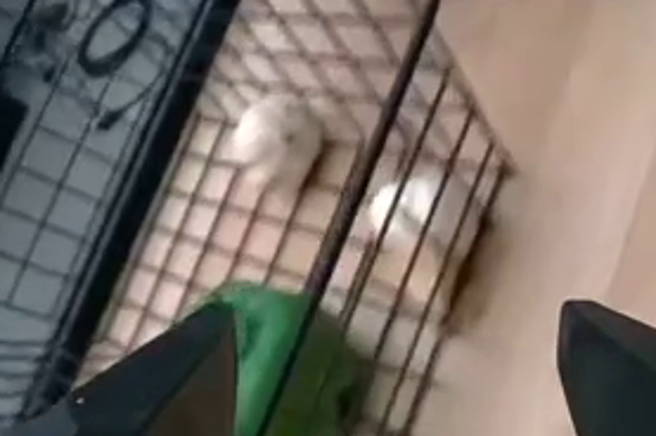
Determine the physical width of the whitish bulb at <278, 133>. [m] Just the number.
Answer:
0.048
